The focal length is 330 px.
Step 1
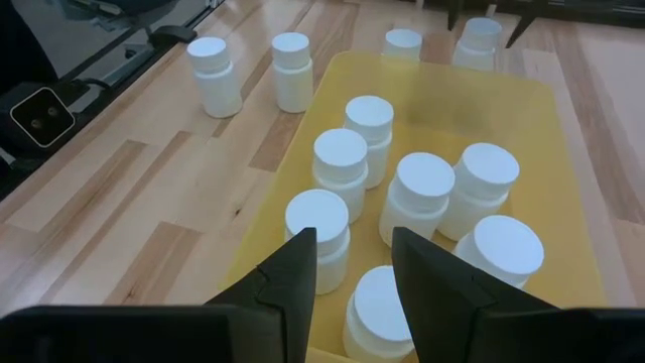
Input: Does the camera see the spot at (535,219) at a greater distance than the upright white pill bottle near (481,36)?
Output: no
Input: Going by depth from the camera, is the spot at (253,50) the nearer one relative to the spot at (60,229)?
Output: no
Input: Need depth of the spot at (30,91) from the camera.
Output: approximately 28 cm
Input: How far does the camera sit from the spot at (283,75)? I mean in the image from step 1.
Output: approximately 32 cm
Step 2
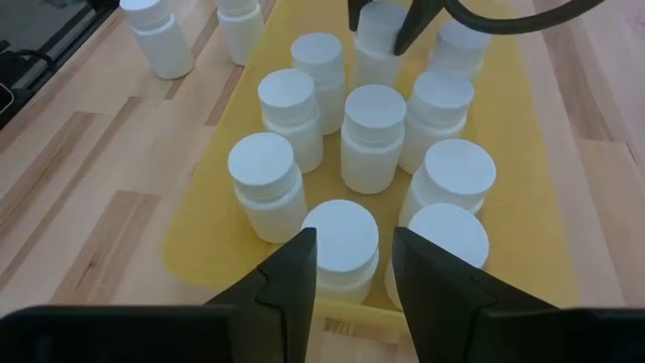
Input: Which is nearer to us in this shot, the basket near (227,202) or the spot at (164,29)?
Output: the basket near (227,202)
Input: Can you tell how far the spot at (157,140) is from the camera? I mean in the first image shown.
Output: approximately 32 cm
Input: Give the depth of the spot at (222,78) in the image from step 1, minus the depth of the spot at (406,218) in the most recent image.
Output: 11 cm
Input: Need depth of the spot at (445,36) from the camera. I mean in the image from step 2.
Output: approximately 22 cm
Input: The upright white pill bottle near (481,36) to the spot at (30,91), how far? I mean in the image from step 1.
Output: approximately 42 cm
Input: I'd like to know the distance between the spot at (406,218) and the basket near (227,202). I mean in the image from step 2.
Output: approximately 11 cm
